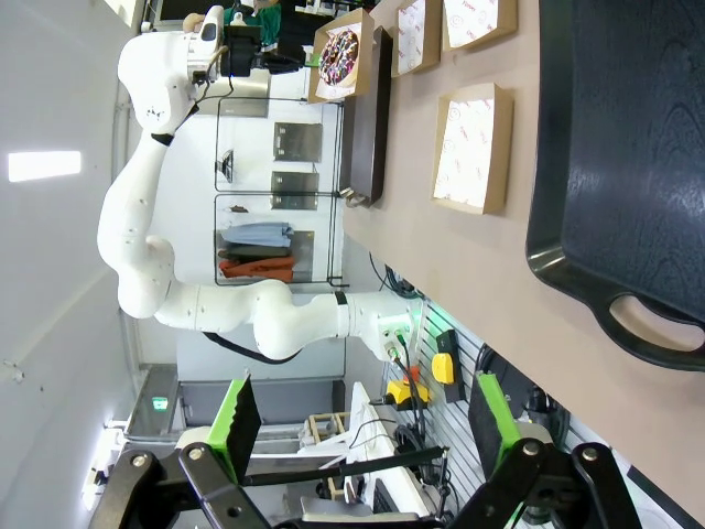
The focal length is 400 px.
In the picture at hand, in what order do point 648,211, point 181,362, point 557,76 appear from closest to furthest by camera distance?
1. point 648,211
2. point 557,76
3. point 181,362

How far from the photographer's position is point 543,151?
31.1 centimetres

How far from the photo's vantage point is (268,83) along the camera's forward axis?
386.6 centimetres

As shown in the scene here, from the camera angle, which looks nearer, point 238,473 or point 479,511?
point 479,511

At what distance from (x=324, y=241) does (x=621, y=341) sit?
13.735 ft

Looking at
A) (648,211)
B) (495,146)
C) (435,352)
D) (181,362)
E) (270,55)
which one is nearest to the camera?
(648,211)

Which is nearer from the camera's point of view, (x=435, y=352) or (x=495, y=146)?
(x=495, y=146)

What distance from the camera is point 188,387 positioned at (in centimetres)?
416.5

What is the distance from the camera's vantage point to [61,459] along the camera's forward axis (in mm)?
2072

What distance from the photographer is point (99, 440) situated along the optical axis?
2.79 metres

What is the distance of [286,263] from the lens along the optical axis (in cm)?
426.2

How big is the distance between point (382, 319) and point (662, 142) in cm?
80.2

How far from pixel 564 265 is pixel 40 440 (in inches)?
116.00

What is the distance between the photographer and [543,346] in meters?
0.35

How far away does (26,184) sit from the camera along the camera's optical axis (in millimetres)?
1878

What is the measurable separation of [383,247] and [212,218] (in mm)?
3652

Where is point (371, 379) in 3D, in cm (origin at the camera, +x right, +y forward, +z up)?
(13.3, 369.9, -100.2)

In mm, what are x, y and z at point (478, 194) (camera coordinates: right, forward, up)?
(134, 424, 88)

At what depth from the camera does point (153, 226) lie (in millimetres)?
3895

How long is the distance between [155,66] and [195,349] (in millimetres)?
4130

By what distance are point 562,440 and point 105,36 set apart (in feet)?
13.61

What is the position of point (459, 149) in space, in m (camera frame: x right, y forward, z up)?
(0.125, 0.462, 0.152)
